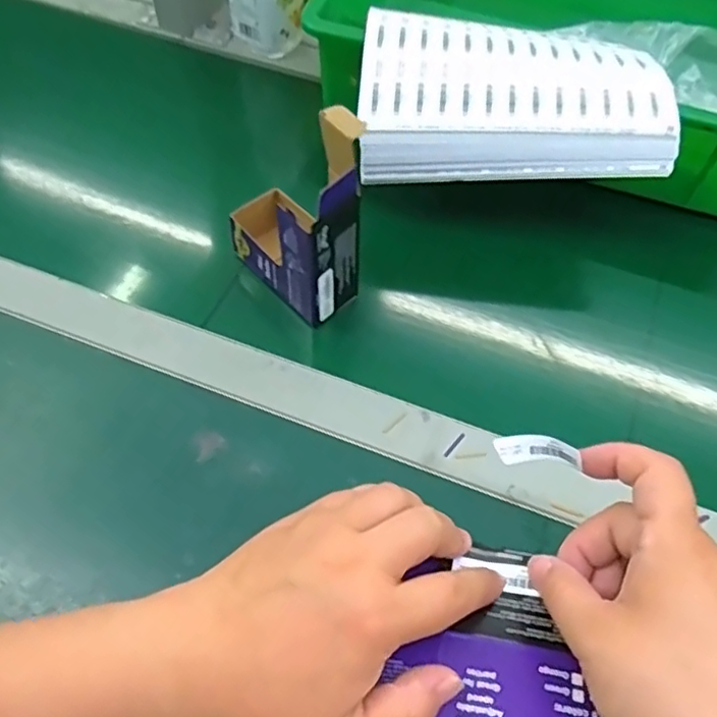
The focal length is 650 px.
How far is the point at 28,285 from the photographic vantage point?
18.76 inches

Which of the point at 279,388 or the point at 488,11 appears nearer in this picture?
the point at 279,388

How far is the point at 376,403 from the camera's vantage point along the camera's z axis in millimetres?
427

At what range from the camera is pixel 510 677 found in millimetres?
276

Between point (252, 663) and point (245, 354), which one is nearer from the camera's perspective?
point (252, 663)

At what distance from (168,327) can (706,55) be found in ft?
1.804

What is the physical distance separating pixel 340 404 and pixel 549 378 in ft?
0.495

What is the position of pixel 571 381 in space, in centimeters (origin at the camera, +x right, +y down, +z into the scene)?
(15.1, 1.6, 45.6)

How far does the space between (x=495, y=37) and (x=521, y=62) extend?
35 mm

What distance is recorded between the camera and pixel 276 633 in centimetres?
24.6

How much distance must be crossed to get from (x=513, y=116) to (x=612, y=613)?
0.329m

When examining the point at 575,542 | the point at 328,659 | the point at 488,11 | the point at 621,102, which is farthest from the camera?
the point at 488,11

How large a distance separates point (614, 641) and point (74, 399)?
0.379 meters

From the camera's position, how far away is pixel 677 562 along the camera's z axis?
0.239 meters

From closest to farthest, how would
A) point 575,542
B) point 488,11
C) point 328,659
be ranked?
point 328,659 < point 575,542 < point 488,11

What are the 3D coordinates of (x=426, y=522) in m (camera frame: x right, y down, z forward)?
(0.029, 0.070, 0.276)

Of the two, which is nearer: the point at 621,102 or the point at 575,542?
the point at 575,542

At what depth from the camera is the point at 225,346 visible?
17.69 inches

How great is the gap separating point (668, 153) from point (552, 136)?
0.255 feet

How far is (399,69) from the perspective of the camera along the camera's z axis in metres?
0.460

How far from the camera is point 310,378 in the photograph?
440 millimetres

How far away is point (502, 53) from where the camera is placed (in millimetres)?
461

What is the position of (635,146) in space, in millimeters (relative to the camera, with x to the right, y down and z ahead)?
(187, -143, 436)
